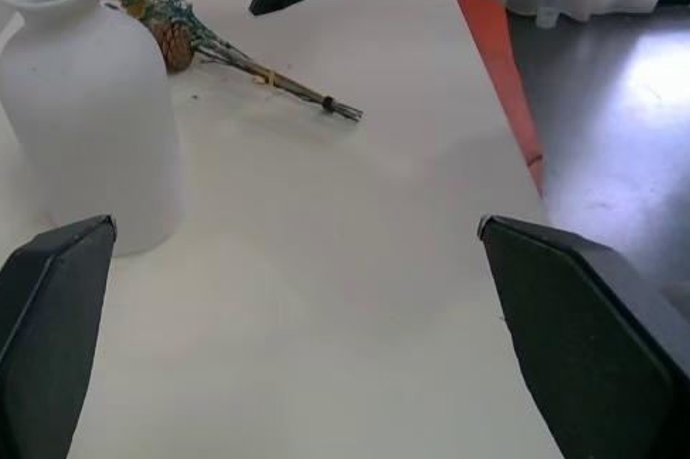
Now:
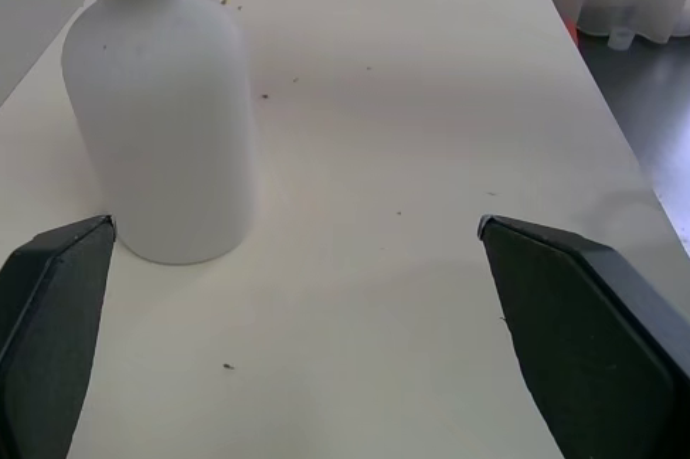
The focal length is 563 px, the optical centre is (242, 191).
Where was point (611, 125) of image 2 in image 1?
[502, 112]
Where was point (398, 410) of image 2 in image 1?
[310, 372]
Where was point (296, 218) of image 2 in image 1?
[224, 210]
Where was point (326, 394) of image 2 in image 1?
[249, 363]
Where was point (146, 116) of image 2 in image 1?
[77, 129]
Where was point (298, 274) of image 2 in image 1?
[225, 260]
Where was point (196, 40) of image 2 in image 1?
[117, 59]
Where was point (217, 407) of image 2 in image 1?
[154, 381]
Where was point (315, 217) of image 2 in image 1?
[240, 208]
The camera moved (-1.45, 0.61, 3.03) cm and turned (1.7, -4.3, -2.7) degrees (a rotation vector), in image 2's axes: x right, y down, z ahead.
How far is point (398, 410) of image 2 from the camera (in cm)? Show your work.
Same point in image 1: (310, 372)
Lens distortion: small
Corrected for the turn = (310, 372) rotated by (-1.7, 4.3, 2.7) degrees = (345, 397)
Shift in x = 345 − 398 = -53 px
Pixels from centre = 345 − 242 = 103 px
Depth = (focal length × move right − pixels from centre × move ahead) / shift = (563 × (-1.45) − 103 × 3.03) / (-53) = (-816.35 − 312.09) / (-53) = -1128.44 / (-53) = 21.3 cm
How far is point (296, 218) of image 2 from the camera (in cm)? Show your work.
Same point in image 1: (224, 210)
Lens distortion: small
Corrected for the turn = (224, 210) rotated by (-1.7, 4.3, 2.7) degrees = (265, 227)
Shift in x = 265 − 296 = -31 px
Pixels from centre = 265 − 242 = 23 px
Depth = (focal length × move right − pixels from centre × move ahead) / shift = (563 × (-1.45) − 23 × 3.03) / (-31) = (-816.35 − 69.69) / (-31) = -886.04 / (-31) = 28.6 cm
